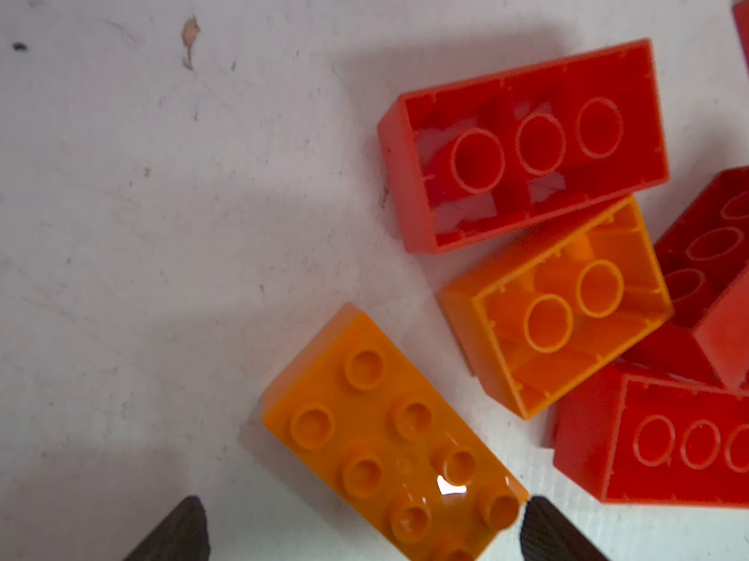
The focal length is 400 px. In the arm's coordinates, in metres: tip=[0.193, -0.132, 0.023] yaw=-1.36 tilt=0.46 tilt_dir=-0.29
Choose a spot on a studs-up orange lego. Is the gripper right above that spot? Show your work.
Studs-up orange lego: at (354, 411)
Where the gripper would land: (360, 525)
Gap right in the image ≈ -0.003 m
Gap up in the image ≈ 0.026 m
Image right, in the arm's axes = (cos(yaw), sin(yaw)) = (cos(-1.36), sin(-1.36)) = (0.209, -0.978)
Image up, in the arm's axes = (-sin(yaw), cos(yaw)) = (0.978, 0.209)
Move = gap right · image right + gap up · image up = -0.003 · (0.209, -0.978) + 0.026 · (0.978, 0.209) = (0.025, 0.008) m
New position = tip + move = (0.193, -0.132) + (0.025, 0.008) = (0.218, -0.124) m
Length of the move = √(0.025² + 0.008²) = 0.026 m
Lined up (within 0.02 m)? 0.026 ≥ 0.02, so no
